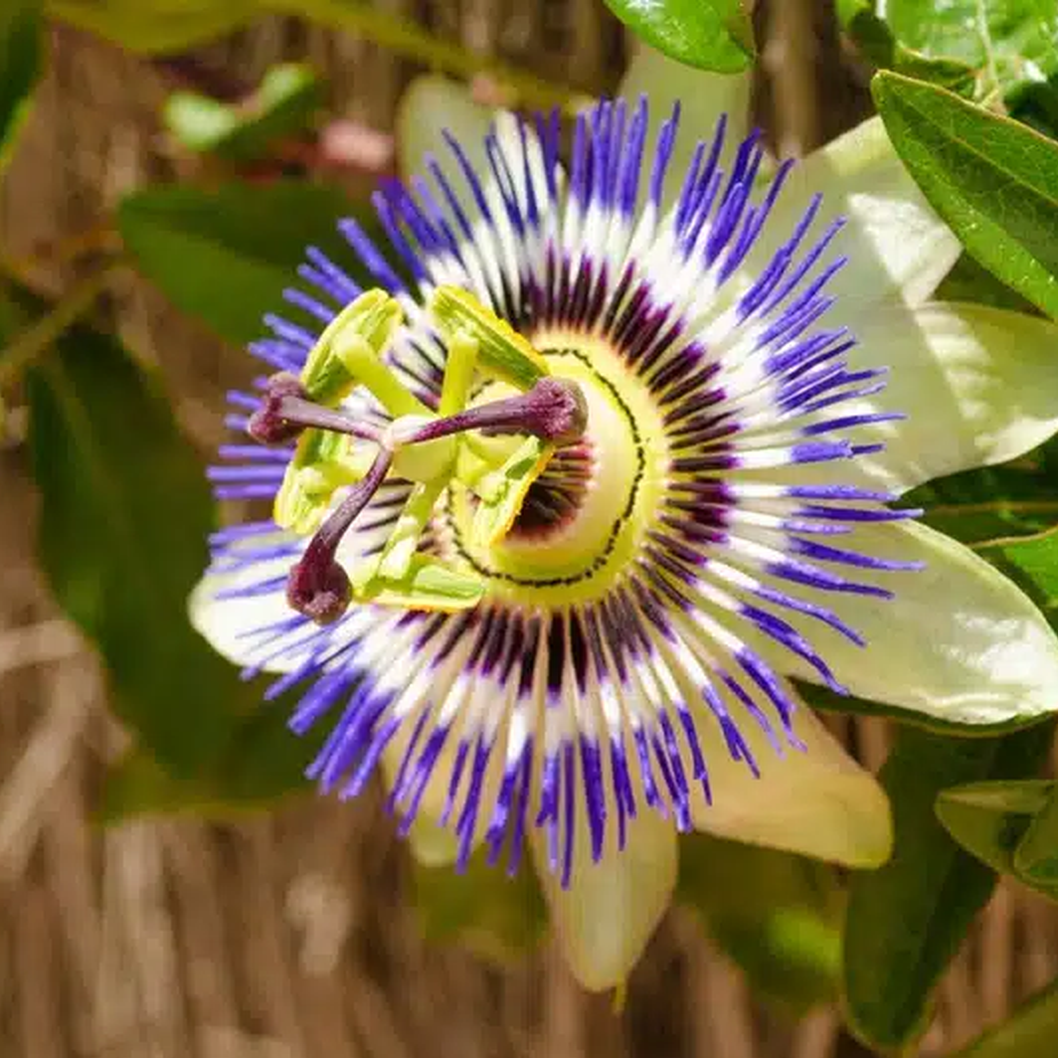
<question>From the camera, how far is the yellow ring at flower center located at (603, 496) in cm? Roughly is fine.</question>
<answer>about 20 centimetres</answer>
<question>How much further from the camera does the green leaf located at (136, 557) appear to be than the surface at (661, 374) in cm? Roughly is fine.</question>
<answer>about 6 centimetres</answer>
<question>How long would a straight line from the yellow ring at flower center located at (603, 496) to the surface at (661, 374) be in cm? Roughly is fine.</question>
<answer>about 1 centimetre</answer>
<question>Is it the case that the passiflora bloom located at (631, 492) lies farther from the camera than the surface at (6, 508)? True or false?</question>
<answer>false</answer>
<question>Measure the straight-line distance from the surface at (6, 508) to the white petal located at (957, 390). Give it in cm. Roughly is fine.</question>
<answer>about 20 centimetres</answer>
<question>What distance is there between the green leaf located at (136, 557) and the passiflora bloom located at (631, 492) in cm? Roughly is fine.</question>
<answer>about 8 centimetres</answer>
